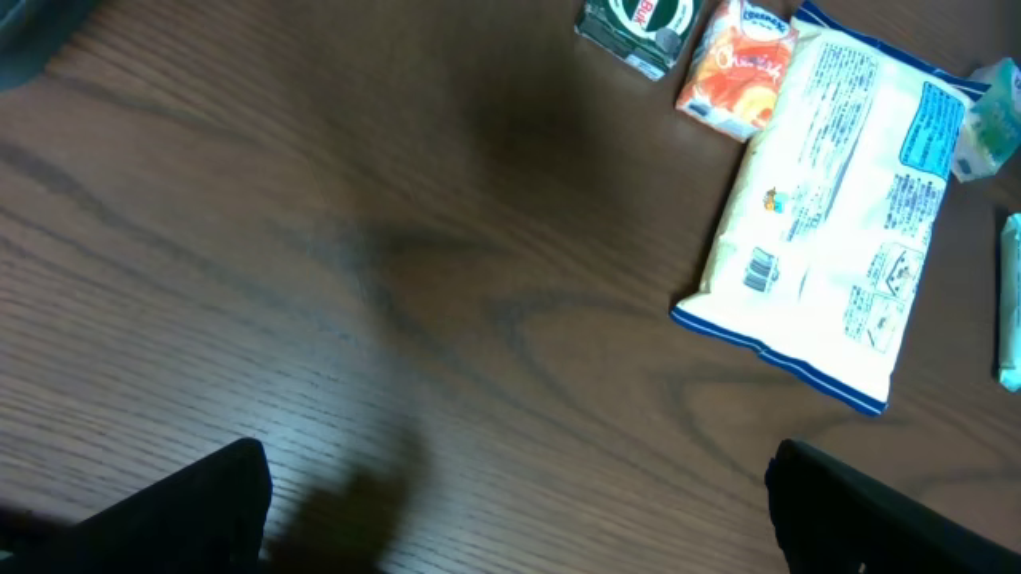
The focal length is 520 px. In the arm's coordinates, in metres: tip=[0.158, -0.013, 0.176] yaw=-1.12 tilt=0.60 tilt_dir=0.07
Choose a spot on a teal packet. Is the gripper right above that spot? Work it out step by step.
Teal packet: at (991, 134)
Where the gripper would land: (424, 382)
Error right in the image: about 0.369 m
Error up in the image: about 0.163 m
Image right, in the arm's axes = (cos(yaw), sin(yaw)) = (cos(-1.12), sin(-1.12)) = (0.436, -0.900)
Image up, in the arm's axes = (-sin(yaw), cos(yaw)) = (0.900, 0.436)
Move = error right * image right + error up * image up = 0.369 * (0.436, -0.900) + 0.163 * (0.900, 0.436) = (0.308, -0.261) m
New position = tip + move = (0.158, -0.013) + (0.308, -0.261) = (0.466, -0.274) m
Distance to move = sqrt(0.308^2 + (-0.261)^2) = 0.404 m
Lined up (within 0.02 m)? 0.404 >= 0.02, so no
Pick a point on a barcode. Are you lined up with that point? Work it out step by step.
Barcode: at (760, 273)
Where the gripper would land: (424, 382)
Error right in the image: about 0.186 m
Error up in the image: about 0.062 m
Image right, in the arm's axes = (cos(yaw), sin(yaw)) = (cos(-1.12), sin(-1.12)) = (0.436, -0.900)
Image up, in the arm's axes = (-sin(yaw), cos(yaw)) = (0.900, 0.436)
Move = error right * image right + error up * image up = 0.186 * (0.436, -0.900) + 0.062 * (0.900, 0.436) = (0.137, -0.140) m
New position = tip + move = (0.158, -0.013) + (0.137, -0.140) = (0.295, -0.153) m
Distance to move = sqrt(0.137^2 + (-0.140)^2) = 0.196 m
Lined up (within 0.02 m)? 0.196 >= 0.02, so no
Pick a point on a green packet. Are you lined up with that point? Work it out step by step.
Green packet: at (640, 29)
Where the gripper would land: (424, 382)
Error right in the image: about 0.112 m
Error up in the image: about 0.198 m
Image right, in the arm's axes = (cos(yaw), sin(yaw)) = (cos(-1.12), sin(-1.12)) = (0.436, -0.900)
Image up, in the arm's axes = (-sin(yaw), cos(yaw)) = (0.900, 0.436)
Move = error right * image right + error up * image up = 0.112 * (0.436, -0.900) + 0.198 * (0.900, 0.436) = (0.227, -0.014) m
New position = tip + move = (0.158, -0.013) + (0.227, -0.014) = (0.385, -0.027) m
Distance to move = sqrt(0.227^2 + (-0.014)^2) = 0.227 m
Lined up (within 0.02 m)? 0.227 >= 0.02, so no
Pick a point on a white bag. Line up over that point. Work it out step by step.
White bag: at (803, 297)
Where the gripper would land: (424, 382)
Error right in the image: about 0.209 m
Error up in the image: about 0.049 m
Image right, in the arm's axes = (cos(yaw), sin(yaw)) = (cos(-1.12), sin(-1.12)) = (0.436, -0.900)
Image up, in the arm's axes = (-sin(yaw), cos(yaw)) = (0.900, 0.436)
Move = error right * image right + error up * image up = 0.209 * (0.436, -0.900) + 0.049 * (0.900, 0.436) = (0.135, -0.167) m
New position = tip + move = (0.158, -0.013) + (0.135, -0.167) = (0.293, -0.180) m
Distance to move = sqrt(0.135^2 + (-0.167)^2) = 0.215 m
Lined up to begin with (within 0.02 m)? 0.215 >= 0.02, so no
